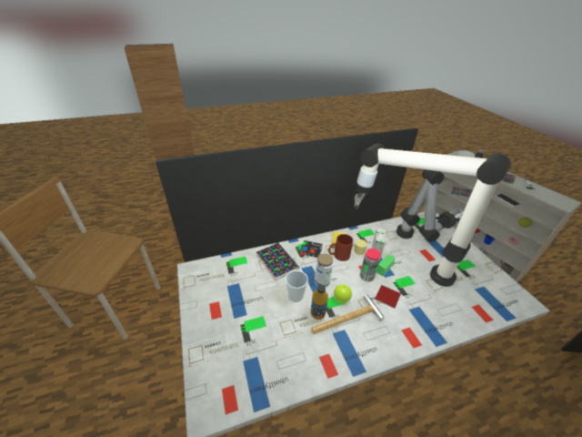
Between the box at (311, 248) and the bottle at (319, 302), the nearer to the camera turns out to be the bottle.
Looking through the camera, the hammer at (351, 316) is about 113 cm away.
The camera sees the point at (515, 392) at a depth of 164 cm.
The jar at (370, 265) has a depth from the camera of 122 cm.
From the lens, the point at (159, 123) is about 196 cm away.
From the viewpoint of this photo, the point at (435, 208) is 136 cm away.
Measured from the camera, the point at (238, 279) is 128 cm away.
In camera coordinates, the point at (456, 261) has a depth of 118 cm.
